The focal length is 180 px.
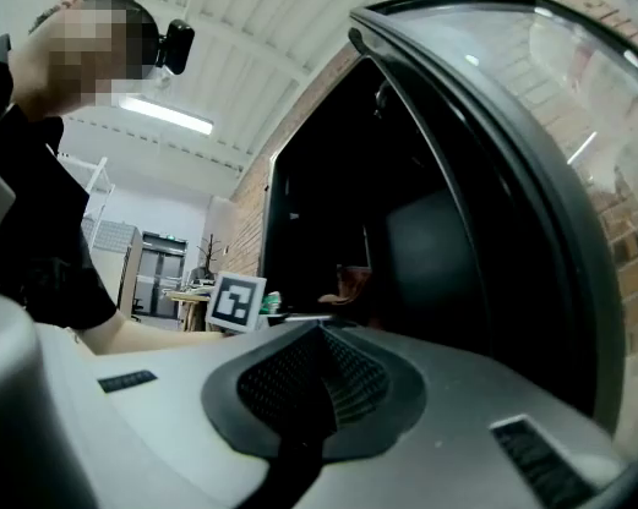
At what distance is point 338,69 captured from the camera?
88.5 centimetres

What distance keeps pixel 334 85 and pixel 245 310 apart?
0.39 m

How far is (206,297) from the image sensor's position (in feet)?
3.90

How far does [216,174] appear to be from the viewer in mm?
2558

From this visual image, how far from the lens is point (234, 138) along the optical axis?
214.3 centimetres

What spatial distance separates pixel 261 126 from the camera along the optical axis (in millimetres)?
1995

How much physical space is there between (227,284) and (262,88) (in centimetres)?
229.5

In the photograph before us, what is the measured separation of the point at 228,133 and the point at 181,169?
95.6 cm

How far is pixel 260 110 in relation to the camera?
1769 mm

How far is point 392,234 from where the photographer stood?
1.611 feet

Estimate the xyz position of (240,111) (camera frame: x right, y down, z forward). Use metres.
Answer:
(-0.971, -1.712, 1.749)

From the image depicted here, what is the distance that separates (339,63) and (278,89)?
0.98 metres

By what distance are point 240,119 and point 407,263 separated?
2.53 meters

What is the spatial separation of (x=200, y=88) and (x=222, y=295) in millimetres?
2499

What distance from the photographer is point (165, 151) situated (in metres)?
2.01

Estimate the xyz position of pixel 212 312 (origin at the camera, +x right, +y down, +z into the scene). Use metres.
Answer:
(-0.126, 0.072, 0.201)

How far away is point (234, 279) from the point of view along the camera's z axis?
0.21 m

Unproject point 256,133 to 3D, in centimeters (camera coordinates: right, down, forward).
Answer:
(-85.7, -161.2, 210.2)
